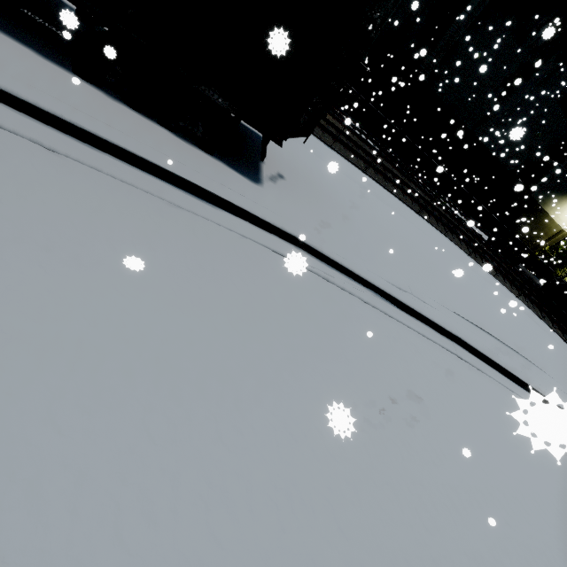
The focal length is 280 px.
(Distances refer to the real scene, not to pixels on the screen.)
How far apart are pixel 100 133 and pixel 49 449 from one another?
145 inches

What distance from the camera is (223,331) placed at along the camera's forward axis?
10.8 feet

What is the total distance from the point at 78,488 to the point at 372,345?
4199mm

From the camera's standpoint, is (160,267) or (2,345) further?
(160,267)

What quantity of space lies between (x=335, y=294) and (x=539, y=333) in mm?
12856

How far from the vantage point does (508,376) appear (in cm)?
752

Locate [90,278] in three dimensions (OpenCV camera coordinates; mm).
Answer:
(-1888, -48, 2777)

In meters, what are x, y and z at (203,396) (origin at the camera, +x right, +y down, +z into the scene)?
(-0.76, 1.08, 2.70)

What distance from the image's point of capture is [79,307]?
2566mm

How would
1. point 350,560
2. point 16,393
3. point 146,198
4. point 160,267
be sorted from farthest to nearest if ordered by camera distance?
point 146,198, point 160,267, point 350,560, point 16,393

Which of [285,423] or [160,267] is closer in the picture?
[285,423]

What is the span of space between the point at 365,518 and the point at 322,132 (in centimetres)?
1307

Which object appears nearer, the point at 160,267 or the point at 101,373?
the point at 101,373

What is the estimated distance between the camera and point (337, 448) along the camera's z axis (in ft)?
10.5

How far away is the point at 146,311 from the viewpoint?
290cm

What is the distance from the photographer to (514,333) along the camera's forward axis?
997 centimetres

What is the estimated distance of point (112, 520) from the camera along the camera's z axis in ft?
6.13

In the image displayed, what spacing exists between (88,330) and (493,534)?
553 centimetres

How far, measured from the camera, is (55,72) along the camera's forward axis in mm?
4051

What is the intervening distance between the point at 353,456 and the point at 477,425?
350cm

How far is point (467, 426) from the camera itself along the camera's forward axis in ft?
16.5

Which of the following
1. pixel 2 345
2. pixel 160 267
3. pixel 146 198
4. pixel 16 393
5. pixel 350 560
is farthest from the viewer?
pixel 146 198

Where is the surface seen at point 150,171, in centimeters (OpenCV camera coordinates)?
(-198, -166, 421)
